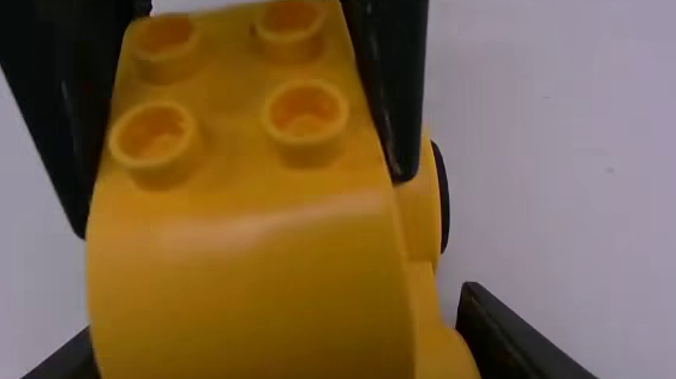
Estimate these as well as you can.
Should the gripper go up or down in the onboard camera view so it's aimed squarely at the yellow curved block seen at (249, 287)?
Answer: Up.
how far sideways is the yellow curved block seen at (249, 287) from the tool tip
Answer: Left 0.6 cm.
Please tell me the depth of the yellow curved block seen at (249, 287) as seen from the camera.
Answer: 4.8 cm.
